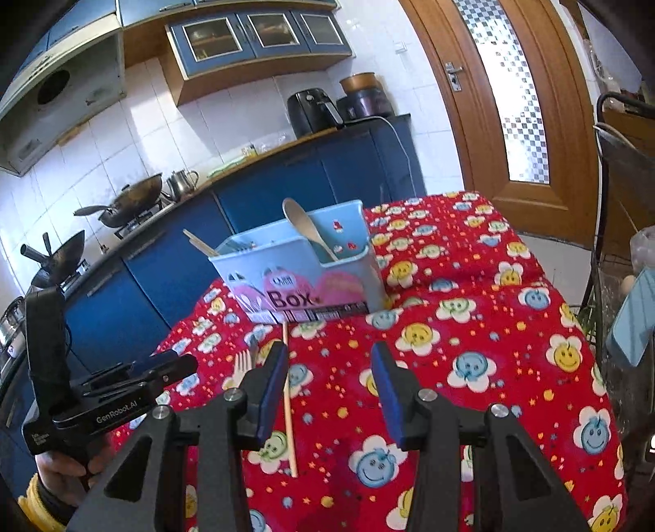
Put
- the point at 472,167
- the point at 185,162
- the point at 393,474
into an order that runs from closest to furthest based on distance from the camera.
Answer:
the point at 393,474
the point at 185,162
the point at 472,167

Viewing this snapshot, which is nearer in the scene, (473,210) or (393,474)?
(393,474)

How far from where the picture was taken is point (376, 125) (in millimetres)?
1121

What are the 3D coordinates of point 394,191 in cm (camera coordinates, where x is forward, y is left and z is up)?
(131.5, -37.3, 52.5)

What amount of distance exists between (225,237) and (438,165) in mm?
1307

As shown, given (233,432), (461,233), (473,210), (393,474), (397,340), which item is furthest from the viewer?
(473,210)

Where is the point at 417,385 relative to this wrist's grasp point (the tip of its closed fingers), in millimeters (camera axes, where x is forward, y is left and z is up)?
(-45, -32, -1)

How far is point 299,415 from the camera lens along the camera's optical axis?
190mm

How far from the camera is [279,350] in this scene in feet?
0.360

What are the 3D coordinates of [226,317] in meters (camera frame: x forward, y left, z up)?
(0.395, 0.171, -0.056)

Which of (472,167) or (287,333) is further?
(472,167)

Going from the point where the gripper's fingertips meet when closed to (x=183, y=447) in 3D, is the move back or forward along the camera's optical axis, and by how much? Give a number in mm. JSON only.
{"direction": "back", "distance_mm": 68}

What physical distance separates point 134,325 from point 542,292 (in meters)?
0.989

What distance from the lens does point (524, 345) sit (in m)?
0.157

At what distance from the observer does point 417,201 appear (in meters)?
0.478

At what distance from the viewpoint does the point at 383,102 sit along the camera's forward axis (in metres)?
1.172

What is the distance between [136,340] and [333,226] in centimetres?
80.1

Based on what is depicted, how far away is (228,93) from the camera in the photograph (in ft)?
3.402

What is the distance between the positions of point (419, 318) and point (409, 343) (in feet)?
0.104

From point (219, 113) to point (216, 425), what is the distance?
4.950 ft

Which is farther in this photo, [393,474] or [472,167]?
[472,167]

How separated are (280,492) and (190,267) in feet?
2.550

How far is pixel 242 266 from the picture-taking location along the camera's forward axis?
0.272m

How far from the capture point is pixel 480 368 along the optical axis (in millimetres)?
161

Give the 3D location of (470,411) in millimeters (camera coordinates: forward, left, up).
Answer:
(71, -51, -45)

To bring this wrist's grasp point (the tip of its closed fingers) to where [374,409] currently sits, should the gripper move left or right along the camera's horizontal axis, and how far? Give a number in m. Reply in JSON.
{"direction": "right", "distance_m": 0.034}

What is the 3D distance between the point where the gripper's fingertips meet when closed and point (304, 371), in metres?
0.115
